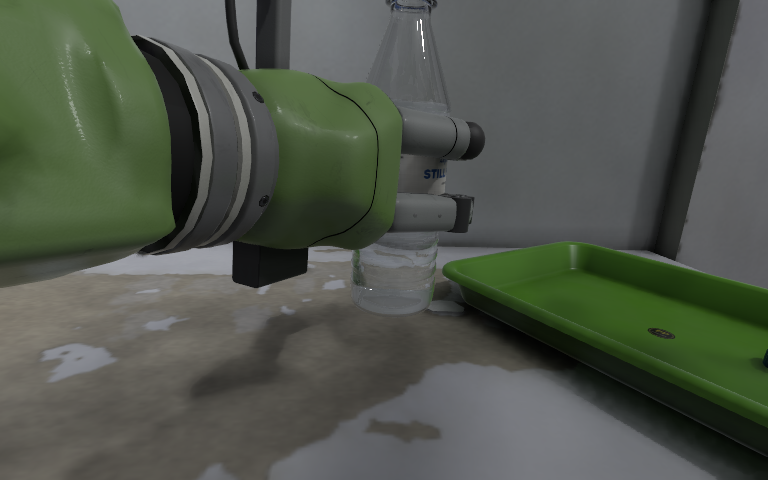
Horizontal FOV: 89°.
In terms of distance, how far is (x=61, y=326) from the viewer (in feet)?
1.056

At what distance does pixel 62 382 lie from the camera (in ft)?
0.831

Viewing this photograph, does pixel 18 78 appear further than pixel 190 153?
No

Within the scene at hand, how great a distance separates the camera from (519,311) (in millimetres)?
320

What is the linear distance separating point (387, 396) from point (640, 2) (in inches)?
25.07

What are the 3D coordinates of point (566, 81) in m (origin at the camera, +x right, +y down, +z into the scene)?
(0.264, -0.230, 0.571)

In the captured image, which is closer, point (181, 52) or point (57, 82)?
point (57, 82)

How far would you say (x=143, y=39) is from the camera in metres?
0.104

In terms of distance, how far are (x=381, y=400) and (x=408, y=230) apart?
128mm

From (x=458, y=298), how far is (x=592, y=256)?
0.221m

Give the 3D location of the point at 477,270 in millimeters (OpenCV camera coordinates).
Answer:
(103, 33, 433)

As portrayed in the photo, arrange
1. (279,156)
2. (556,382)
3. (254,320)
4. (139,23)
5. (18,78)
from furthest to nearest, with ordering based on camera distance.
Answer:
(139,23), (254,320), (556,382), (279,156), (18,78)

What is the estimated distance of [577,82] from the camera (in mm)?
573

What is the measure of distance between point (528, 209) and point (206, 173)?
0.586m

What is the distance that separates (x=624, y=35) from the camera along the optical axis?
1.847 feet

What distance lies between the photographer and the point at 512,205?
2.008 feet

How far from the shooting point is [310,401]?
9.73 inches

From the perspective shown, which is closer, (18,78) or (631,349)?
(18,78)

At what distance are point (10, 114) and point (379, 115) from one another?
0.335ft

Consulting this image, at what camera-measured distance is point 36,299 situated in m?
0.368

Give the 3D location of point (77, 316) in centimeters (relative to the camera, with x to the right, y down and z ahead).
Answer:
(-26.4, 6.6, 34.0)

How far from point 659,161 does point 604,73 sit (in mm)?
168

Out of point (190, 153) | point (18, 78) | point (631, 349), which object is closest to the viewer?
point (18, 78)
